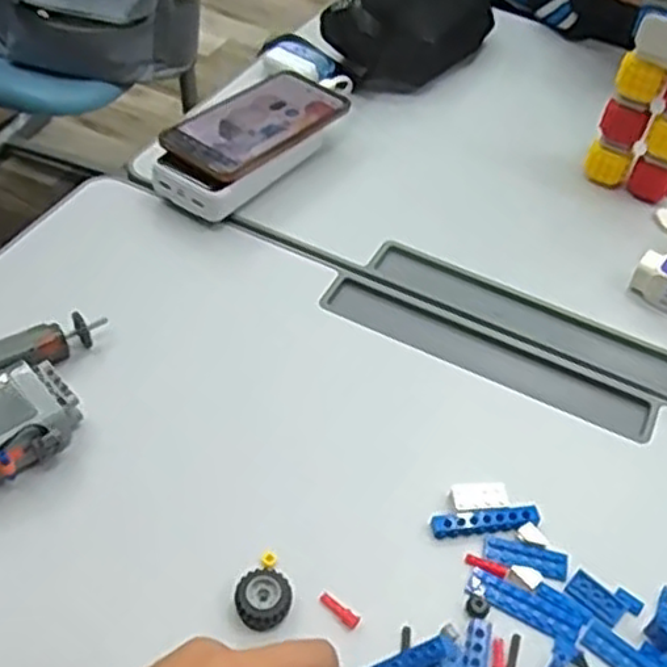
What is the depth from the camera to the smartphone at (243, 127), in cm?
66.6
